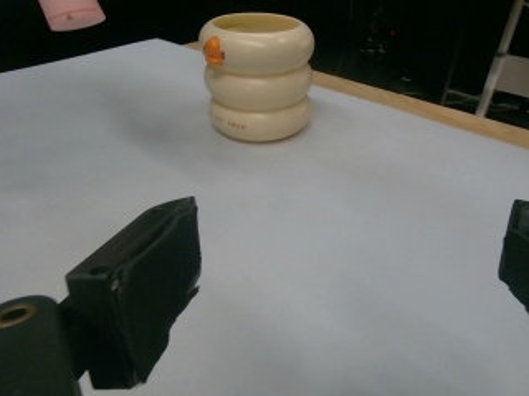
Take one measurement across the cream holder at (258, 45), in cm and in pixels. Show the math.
Actual size: about 9.7 cm
Opposite edges: (204, 77), (311, 77)
Size in the image = 311 - 204 = 107 px
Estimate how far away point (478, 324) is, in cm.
19.8
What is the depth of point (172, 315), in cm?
7.7
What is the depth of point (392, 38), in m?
1.912
